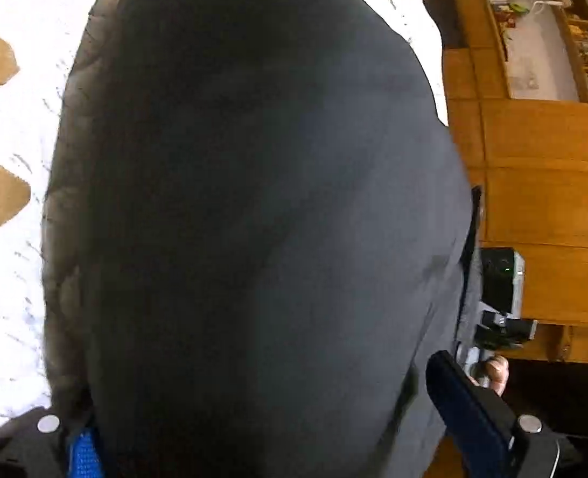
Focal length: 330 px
**Question:** At which pixel can you see the black pants, and how far away, in m? Answer "absent" if you can't see it.
**Answer:** (257, 207), 0.066 m

**Question:** What depth would a depth sensor at the camera report for the spot at (245, 126), in m?
**Answer:** 0.066

